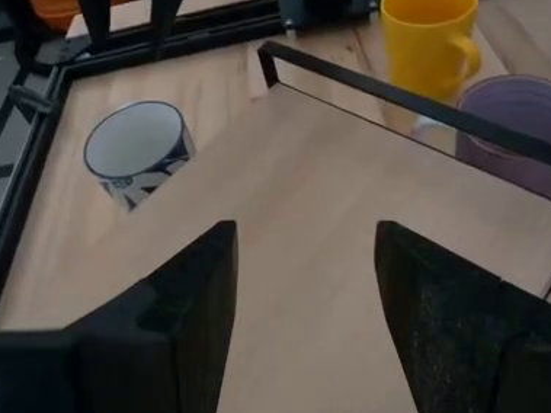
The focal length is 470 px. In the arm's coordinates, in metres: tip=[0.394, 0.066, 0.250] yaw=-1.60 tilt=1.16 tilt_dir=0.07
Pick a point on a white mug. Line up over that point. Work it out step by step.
White mug: pixel (138, 146)
Spot straight below the gripper: (360, 409)
Error right in the image ≈ -0.153 m
Error up in the image ≈ 0.220 m
Image right, in the arm's axes = (cos(yaw), sin(yaw)) = (cos(-1.60), sin(-1.60)) = (-0.029, -1.000)
Image up, in the arm's axes = (-sin(yaw), cos(yaw)) = (1.000, -0.029)
Move = error right × image right + error up × image up = -0.153 × (-0.029, -1.000) + 0.220 × (1.000, -0.029) = (0.224, 0.147) m
Goal = tip + move = (0.394, 0.066) + (0.224, 0.147) = (0.618, 0.213) m
Distance to move = √(0.224² + 0.147²) = 0.268 m
Lined up already (within 0.02 m)? 0.268 ≥ 0.02, so no
